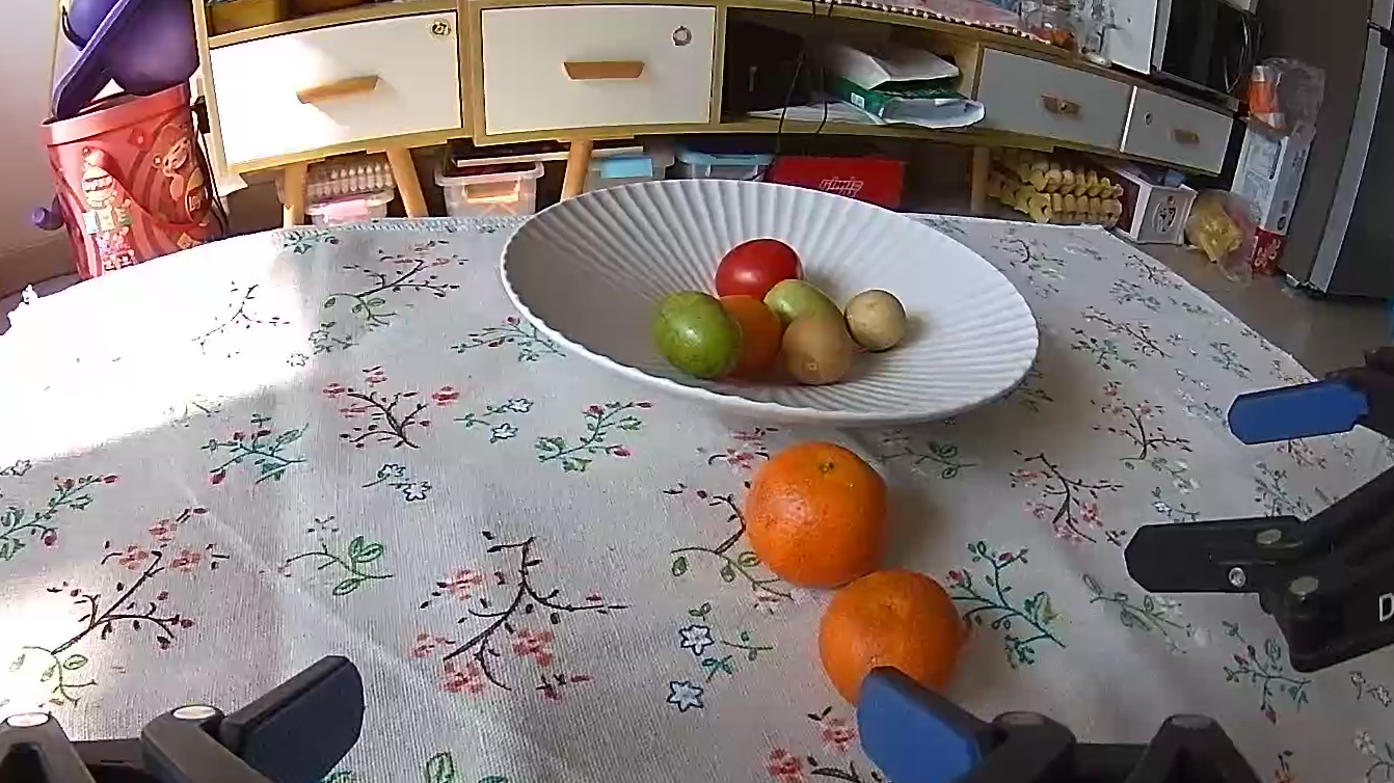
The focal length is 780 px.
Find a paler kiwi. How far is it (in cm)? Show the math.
Pixel: (877, 320)
Edges: (867, 289), (886, 350)
Apparent span = sqrt((886 - 867)^2 + (350 - 289)^2) = 64 px
Physical span ≈ 2.5 cm
Distance = focal length * physical span / apparent span = 780 * 2.5 / 64 = 30.5 cm
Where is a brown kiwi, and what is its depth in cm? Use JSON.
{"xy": [818, 349], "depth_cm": 26.6}
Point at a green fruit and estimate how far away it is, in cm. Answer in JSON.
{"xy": [693, 334], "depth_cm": 25.0}
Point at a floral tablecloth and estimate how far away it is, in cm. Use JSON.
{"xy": [217, 507], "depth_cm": 23.2}
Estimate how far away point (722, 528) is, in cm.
23.4
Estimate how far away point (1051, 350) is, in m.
0.34
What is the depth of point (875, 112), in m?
1.19
